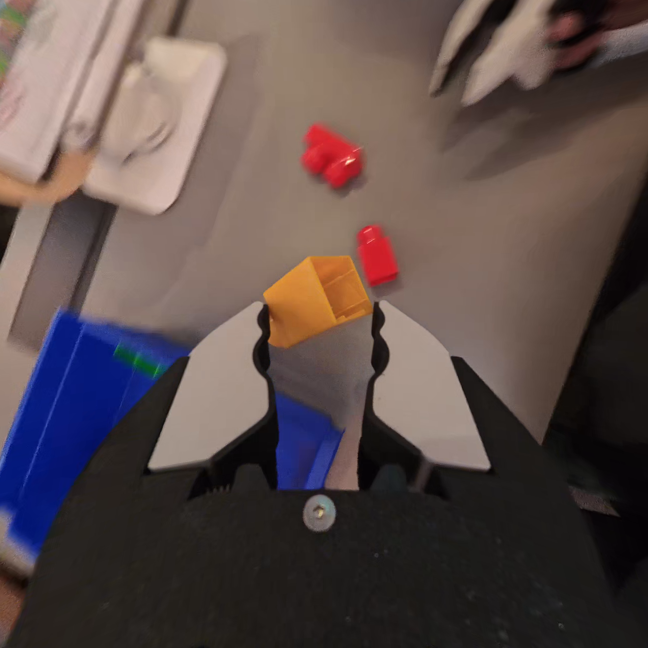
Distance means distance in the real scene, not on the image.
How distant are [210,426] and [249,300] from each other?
27.5 cm

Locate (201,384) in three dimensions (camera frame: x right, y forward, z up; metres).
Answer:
(-0.036, 0.080, -0.018)

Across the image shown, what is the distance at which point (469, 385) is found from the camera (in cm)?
8.0

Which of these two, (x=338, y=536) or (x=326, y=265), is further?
(x=326, y=265)

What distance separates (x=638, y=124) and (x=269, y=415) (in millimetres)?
417

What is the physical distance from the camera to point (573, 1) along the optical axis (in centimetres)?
18.4

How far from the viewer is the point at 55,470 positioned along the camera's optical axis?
1.016ft

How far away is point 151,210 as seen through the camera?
1.202ft

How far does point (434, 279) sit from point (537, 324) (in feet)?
0.342

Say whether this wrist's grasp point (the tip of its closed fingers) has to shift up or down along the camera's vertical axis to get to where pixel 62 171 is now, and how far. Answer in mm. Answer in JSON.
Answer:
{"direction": "up", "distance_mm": 124}

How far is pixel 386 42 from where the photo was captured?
312 millimetres

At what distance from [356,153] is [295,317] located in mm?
234

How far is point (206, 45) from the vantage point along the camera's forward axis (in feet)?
1.202

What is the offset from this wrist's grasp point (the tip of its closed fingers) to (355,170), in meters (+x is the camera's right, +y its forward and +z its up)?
(0.035, 0.154, 0.158)

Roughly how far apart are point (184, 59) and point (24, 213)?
337 millimetres

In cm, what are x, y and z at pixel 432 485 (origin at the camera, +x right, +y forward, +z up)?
(2.5, 6.2, -3.7)

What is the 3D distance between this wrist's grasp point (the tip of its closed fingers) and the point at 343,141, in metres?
0.228

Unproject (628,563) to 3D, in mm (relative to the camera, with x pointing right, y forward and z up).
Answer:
(275, 245, -216)

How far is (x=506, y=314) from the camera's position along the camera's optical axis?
27.0 centimetres

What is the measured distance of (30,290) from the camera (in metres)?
0.408

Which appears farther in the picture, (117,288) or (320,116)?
(117,288)

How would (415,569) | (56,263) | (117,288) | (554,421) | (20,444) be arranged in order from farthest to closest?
(56,263) > (117,288) > (554,421) > (20,444) > (415,569)

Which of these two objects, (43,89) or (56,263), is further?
(56,263)

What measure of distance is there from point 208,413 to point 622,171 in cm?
39.8

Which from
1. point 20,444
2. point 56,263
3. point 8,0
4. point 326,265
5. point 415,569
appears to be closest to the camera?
point 415,569

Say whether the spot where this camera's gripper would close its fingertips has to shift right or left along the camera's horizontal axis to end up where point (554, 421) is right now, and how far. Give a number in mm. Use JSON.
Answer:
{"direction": "right", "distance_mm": 283}

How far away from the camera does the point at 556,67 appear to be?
0.255m
